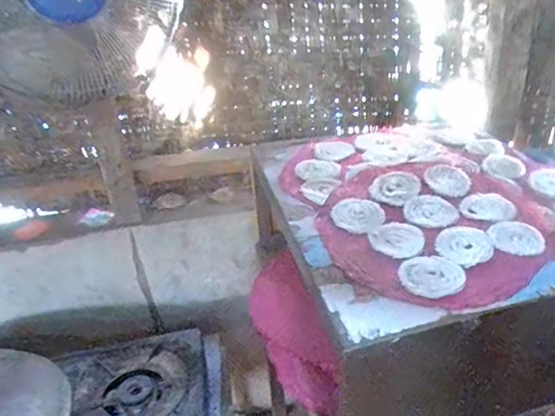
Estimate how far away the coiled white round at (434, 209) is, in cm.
79.5
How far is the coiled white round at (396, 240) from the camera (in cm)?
74.1
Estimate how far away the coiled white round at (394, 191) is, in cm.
85.6
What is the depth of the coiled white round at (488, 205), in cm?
80.0
